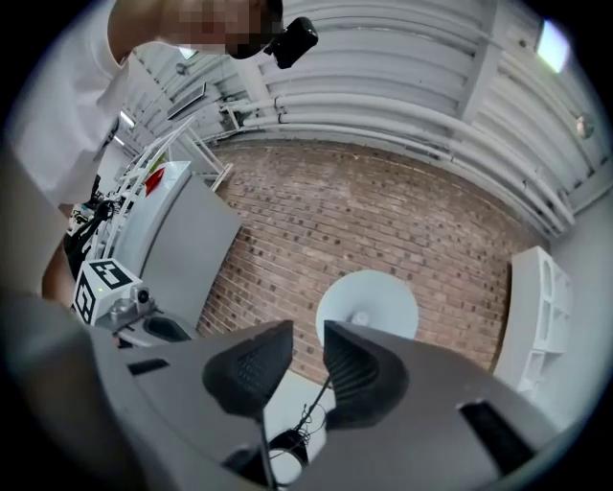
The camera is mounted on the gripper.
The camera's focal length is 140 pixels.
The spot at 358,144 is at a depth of one thousand one hundred thirty-seven millimetres.
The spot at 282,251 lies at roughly nine hundred thirty millimetres from the camera.
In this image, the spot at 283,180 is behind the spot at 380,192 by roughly one hundred ninety-four millimetres.
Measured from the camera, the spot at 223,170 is one thousand two hundred twenty-five millimetres away.
